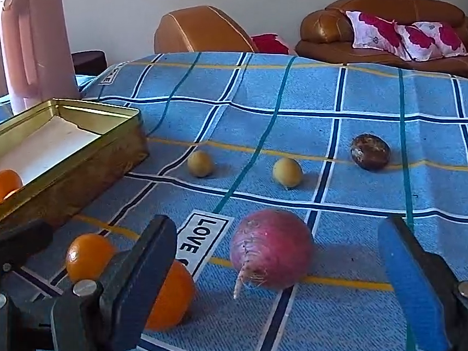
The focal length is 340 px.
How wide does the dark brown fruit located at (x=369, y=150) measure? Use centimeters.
4.0 cm

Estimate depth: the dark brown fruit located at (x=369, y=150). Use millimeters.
317 mm

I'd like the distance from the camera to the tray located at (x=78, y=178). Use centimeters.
26.4 cm

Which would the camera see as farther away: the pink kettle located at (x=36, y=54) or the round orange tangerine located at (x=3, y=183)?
the pink kettle

